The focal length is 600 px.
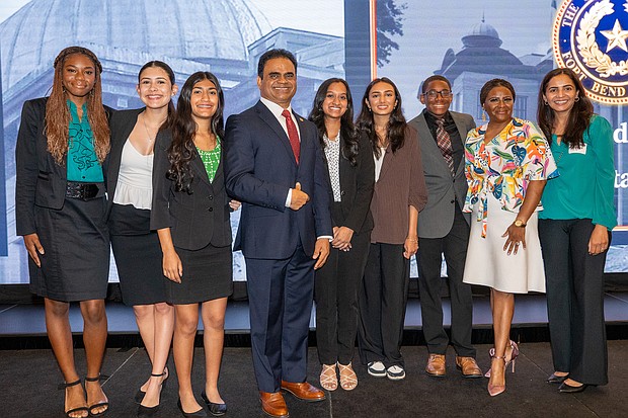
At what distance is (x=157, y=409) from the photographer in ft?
9.98

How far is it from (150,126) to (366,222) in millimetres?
1219

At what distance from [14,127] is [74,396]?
2.89 meters

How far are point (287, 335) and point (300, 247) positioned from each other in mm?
474

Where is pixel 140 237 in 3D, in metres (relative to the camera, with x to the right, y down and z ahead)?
(-0.86, 0.14, 2.97)

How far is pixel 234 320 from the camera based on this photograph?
4.48 meters

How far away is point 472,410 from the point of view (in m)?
3.01

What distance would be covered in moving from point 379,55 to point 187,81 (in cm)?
265

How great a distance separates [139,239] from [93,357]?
2.16 feet

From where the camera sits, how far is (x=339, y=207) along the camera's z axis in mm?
3213

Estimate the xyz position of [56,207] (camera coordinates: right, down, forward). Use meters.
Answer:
(-1.22, 0.00, 2.86)

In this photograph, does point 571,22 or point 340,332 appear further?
point 571,22

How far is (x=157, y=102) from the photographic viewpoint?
285 centimetres

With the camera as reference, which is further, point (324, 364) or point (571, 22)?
point (571, 22)

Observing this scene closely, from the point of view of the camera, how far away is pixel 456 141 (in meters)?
3.52

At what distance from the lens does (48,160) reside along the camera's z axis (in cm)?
288

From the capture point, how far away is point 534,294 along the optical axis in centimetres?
521

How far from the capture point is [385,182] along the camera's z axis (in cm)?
336

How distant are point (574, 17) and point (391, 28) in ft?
5.11

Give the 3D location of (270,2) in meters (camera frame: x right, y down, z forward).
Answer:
(-0.36, -1.71, 4.98)

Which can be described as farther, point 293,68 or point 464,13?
point 464,13
